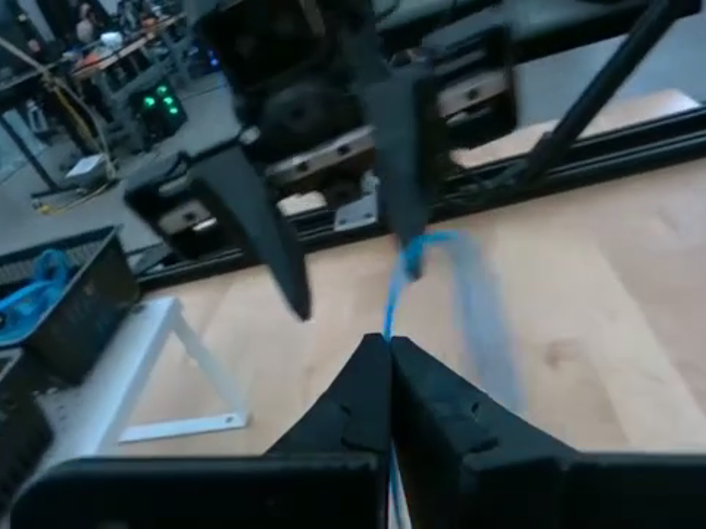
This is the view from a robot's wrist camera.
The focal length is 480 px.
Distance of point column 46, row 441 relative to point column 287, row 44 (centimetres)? 22.9 centimetres.
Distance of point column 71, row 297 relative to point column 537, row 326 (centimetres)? 33.0 centimetres.
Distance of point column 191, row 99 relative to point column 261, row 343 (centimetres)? 518.8 centimetres.
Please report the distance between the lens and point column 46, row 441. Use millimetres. 240 millimetres.
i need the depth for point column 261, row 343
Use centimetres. 47.4 centimetres.
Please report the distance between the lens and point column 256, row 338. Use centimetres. 48.1 centimetres.
